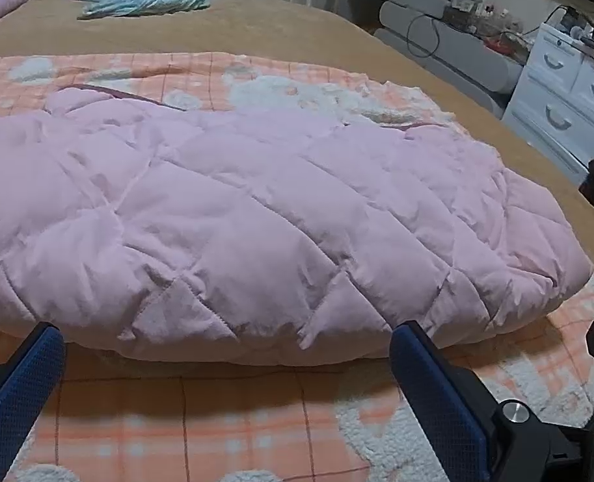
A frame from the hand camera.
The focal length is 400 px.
**Question:** What's the z-distance of the spot at [53, 420] from the camera in cm?
**Answer:** About 20.7 centimeters

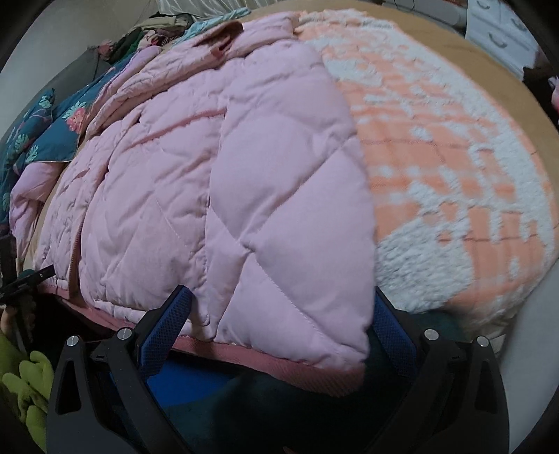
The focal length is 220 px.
**Question:** What's the z-distance of the spot at [309, 357] from the camera in cm?
**Answer:** About 7.6 centimeters

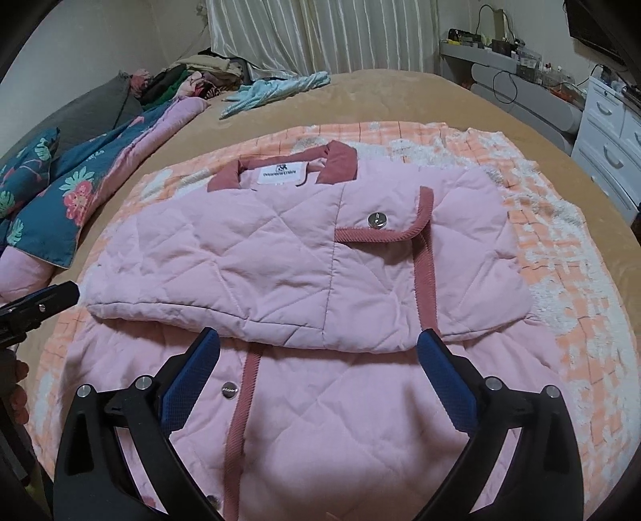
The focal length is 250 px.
**Question:** What's the z-distance of the spot at [250, 176] from the camera in cm?
**Answer:** About 37.5 centimeters

